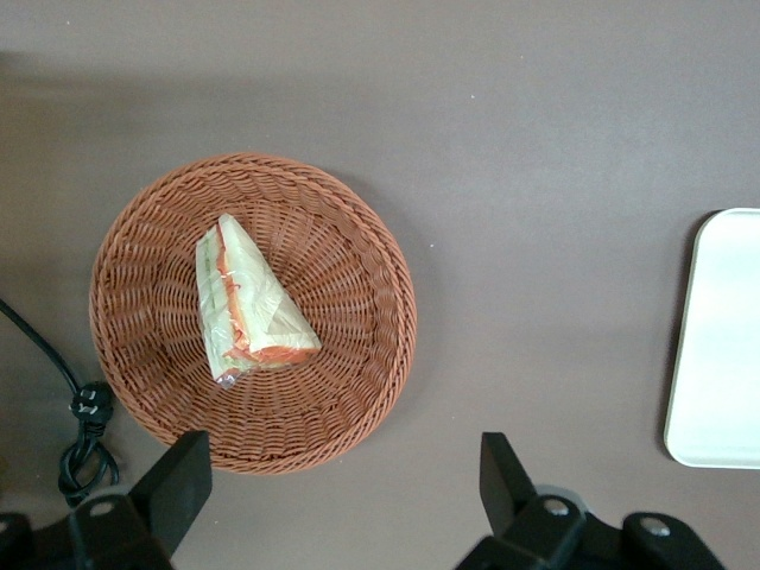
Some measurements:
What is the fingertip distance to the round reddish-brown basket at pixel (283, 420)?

Approximately 32.4 cm

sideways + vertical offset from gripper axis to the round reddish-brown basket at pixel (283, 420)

Left 8.7 cm / down 12.8 cm

